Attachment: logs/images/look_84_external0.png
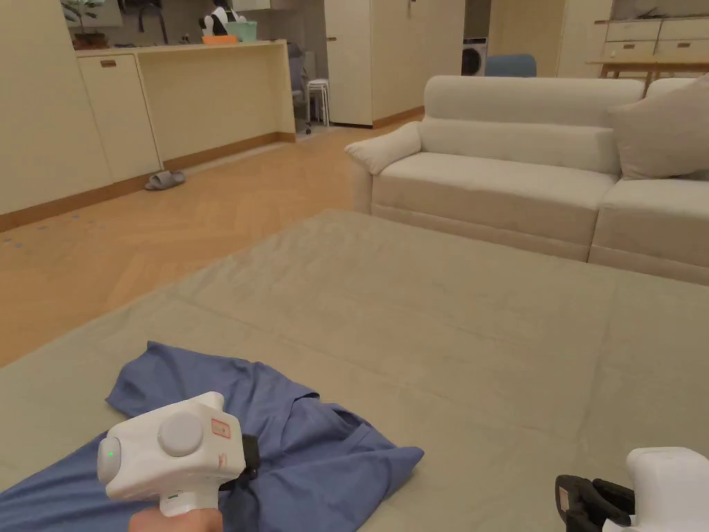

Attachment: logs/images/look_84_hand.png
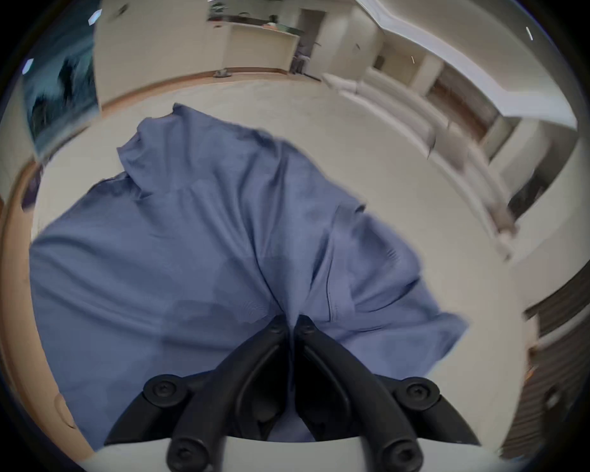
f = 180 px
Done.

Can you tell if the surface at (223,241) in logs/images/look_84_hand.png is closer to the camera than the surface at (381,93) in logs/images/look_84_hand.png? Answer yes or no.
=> yes
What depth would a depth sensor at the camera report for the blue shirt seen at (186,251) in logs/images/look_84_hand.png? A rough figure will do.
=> 5 inches
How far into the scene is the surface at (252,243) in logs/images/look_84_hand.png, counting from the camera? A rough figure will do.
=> 5 inches
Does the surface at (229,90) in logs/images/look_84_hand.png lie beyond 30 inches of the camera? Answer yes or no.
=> no
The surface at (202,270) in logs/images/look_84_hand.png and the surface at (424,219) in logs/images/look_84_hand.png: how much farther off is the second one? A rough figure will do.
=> 6 inches
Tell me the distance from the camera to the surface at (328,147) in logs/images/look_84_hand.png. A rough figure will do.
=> 12 inches
